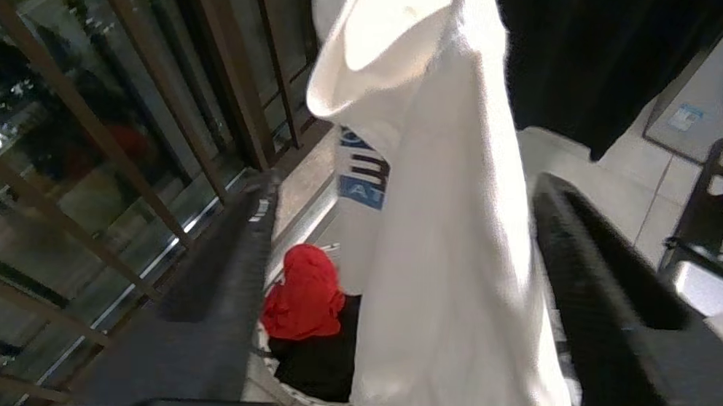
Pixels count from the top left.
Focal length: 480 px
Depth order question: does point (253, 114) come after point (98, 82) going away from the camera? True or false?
true

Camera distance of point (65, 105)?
26.7 inches

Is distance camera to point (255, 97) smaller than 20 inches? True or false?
false

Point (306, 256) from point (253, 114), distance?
13.0 inches

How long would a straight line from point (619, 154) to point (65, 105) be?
58.0 inches

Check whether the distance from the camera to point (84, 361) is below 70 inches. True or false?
true

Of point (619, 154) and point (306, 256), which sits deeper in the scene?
point (619, 154)

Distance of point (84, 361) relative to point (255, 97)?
26.0 inches

